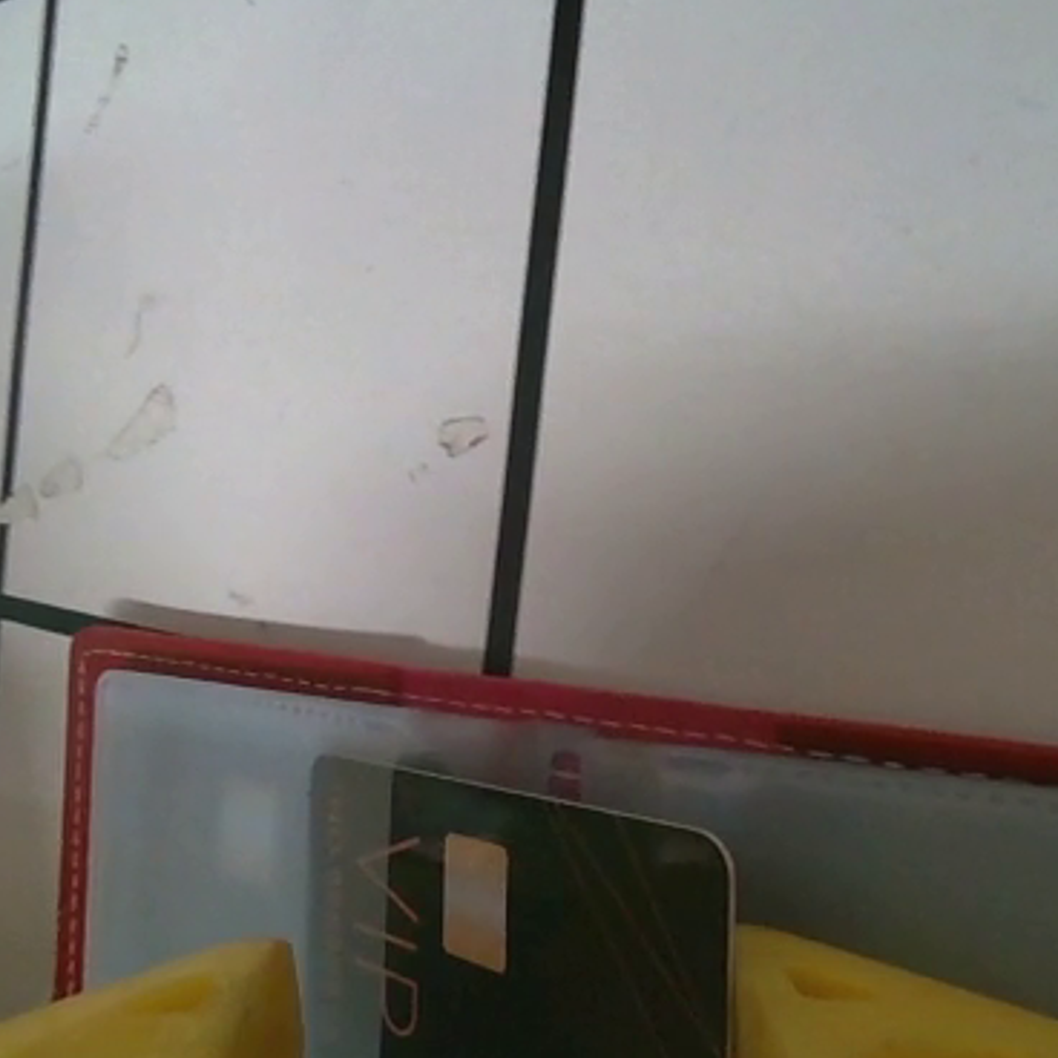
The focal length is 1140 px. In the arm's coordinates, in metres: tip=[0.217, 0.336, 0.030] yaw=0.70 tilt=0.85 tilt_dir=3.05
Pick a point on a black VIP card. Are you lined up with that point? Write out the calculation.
Black VIP card: pixel (544, 1024)
Spot straight below the gripper: (540, 979)
Gap right in the image ~ 0.000 m
Gap up in the image ~ -0.004 m
Image right, in the arm's axes = (cos(yaw), sin(yaw)) = (cos(0.70), sin(0.70)) = (0.765, 0.644)
Image up, in the arm's axes = (-sin(yaw), cos(yaw)) = (-0.644, 0.765)
Move = gap right * image right + gap up * image up = 0.000 * (0.765, 0.644) + (-0.004) * (-0.644, 0.765) = (0.003, -0.003) m
Target = tip + move = (0.217, 0.336) + (0.003, -0.003) = (0.220, 0.333) m
Distance to move = sqrt(0.003**2 + (-0.003)**2) = 0.004 m
Lined up (within 0.02 m)? 0.004 < 0.02, so yes
